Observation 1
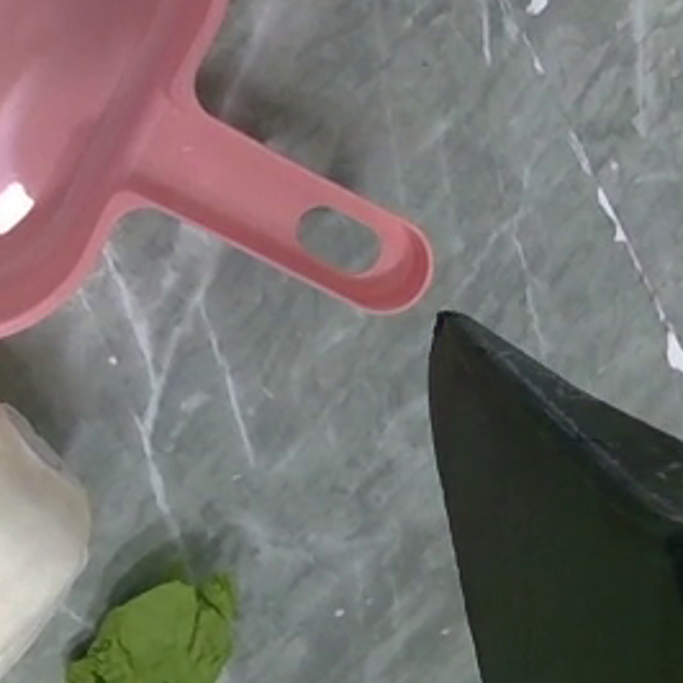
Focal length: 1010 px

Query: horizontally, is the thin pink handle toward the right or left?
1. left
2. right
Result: 1. left
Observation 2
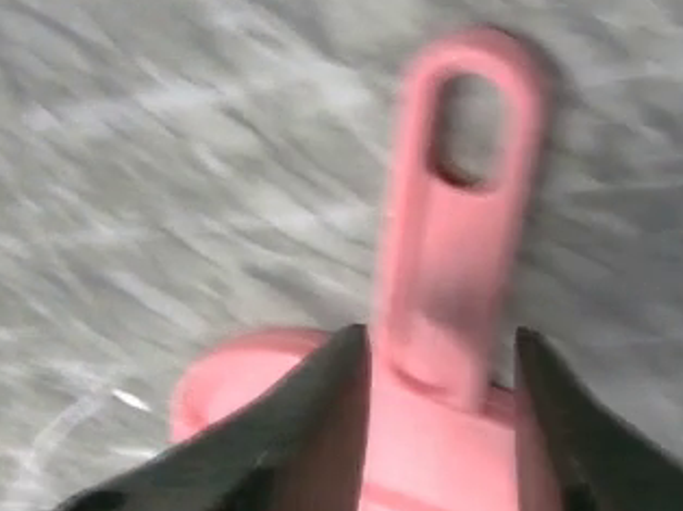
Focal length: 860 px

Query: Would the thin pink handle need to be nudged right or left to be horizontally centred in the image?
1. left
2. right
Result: 1. left
